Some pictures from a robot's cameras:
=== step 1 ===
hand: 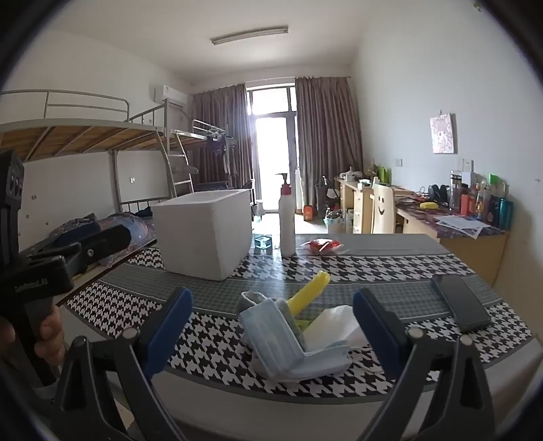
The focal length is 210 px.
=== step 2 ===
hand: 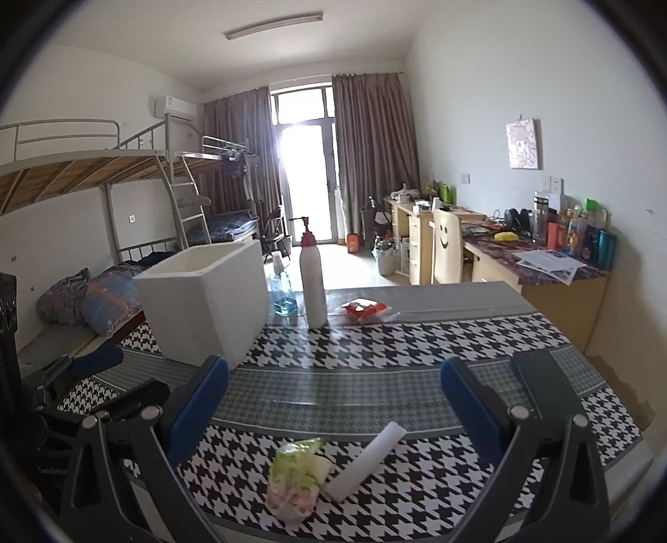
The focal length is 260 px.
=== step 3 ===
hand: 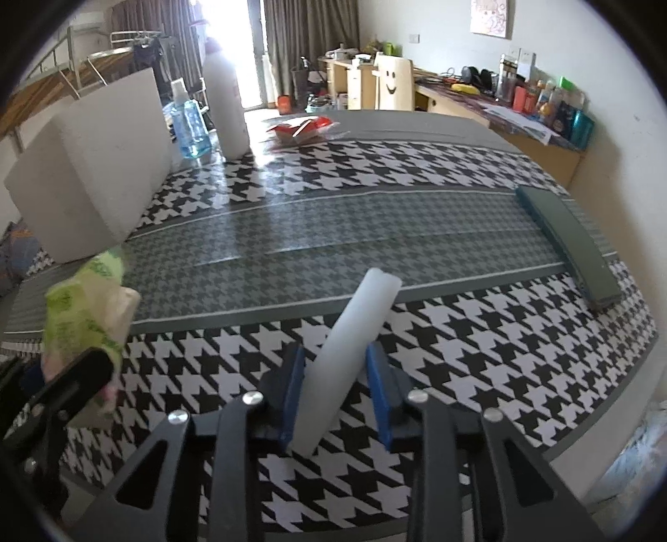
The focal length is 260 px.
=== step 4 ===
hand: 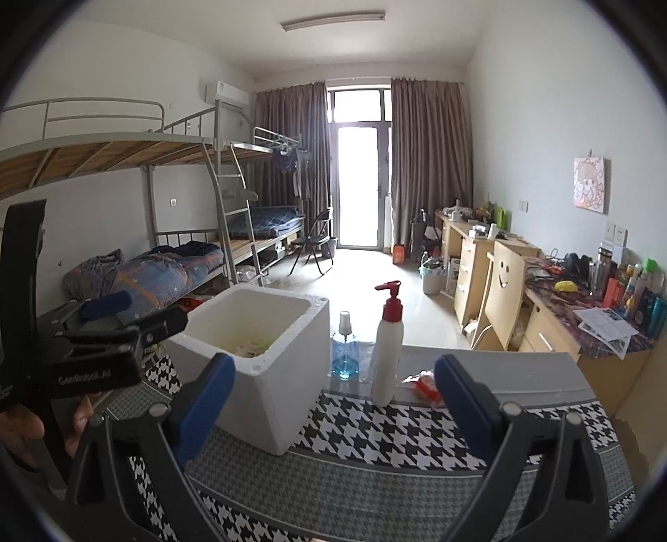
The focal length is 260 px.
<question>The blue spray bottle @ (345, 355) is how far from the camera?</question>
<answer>42.0 centimeters</answer>
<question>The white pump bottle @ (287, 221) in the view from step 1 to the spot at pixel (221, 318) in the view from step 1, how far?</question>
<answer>27.3 centimeters</answer>
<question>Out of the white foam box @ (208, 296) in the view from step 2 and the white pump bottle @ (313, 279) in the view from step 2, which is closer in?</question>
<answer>the white foam box</answer>
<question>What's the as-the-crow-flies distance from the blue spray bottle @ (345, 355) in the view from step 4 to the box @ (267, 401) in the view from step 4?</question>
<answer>20.3 centimeters</answer>
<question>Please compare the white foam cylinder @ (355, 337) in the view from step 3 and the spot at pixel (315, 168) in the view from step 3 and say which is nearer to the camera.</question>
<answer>the white foam cylinder @ (355, 337) in the view from step 3</answer>
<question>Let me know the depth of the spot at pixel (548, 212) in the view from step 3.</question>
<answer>18.8 centimeters</answer>
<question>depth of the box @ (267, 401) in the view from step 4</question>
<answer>23.7 centimeters</answer>
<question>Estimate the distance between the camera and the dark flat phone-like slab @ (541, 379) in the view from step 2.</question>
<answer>24.3 centimeters</answer>
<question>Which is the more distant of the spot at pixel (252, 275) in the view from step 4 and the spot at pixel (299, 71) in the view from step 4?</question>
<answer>the spot at pixel (299, 71) in the view from step 4</answer>
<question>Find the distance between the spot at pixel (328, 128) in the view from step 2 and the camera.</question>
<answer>345.8 centimeters</answer>
